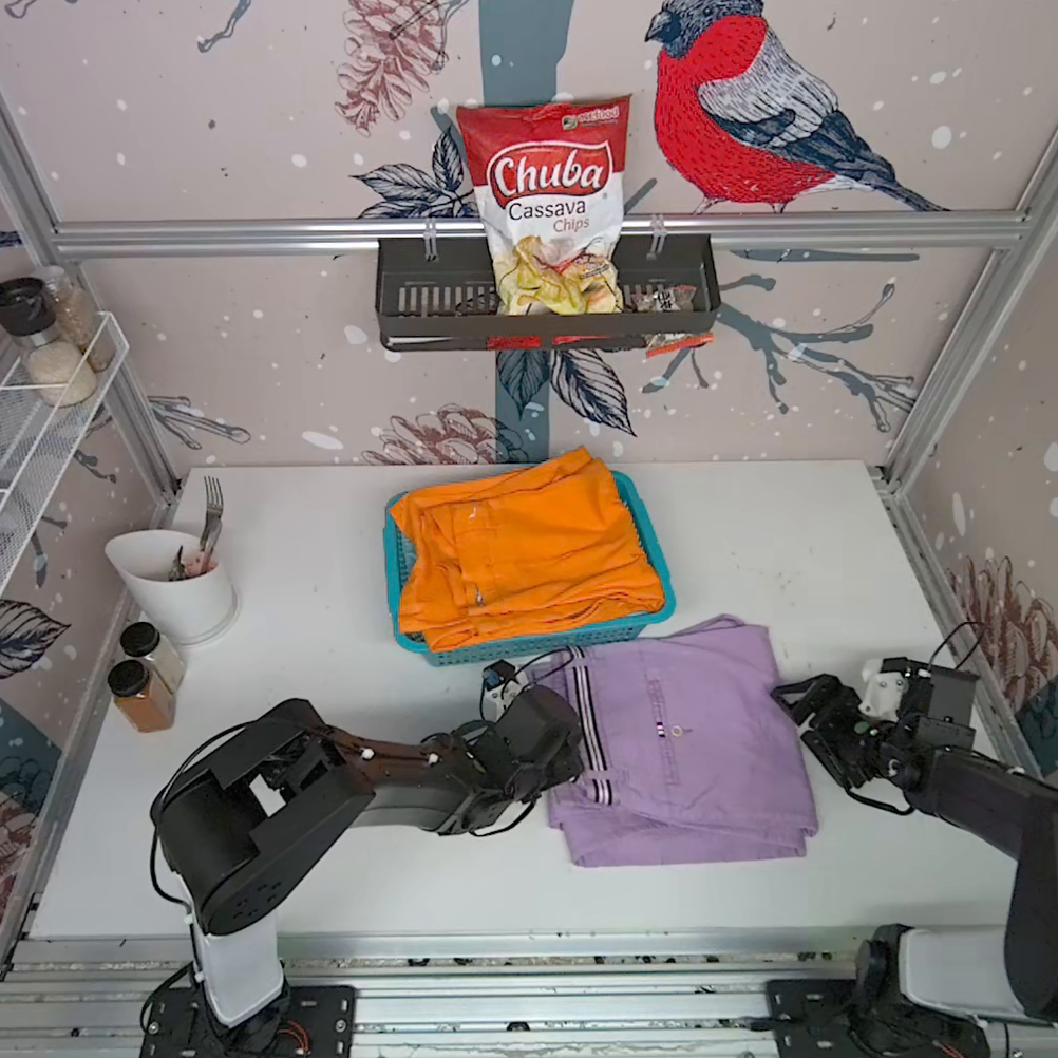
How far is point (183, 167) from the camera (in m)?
0.911
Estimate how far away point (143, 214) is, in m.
0.936
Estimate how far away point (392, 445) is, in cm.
124.1
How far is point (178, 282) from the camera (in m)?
1.023
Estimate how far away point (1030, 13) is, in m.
0.790
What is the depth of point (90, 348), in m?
0.868
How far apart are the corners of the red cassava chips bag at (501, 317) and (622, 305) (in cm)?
14.2
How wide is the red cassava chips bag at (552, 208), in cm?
16.1
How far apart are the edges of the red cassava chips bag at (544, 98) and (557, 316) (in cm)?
22.1
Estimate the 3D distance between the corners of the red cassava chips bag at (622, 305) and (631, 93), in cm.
21.5
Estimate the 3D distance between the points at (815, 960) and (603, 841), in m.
0.249
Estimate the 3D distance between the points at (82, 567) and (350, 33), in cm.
74.5
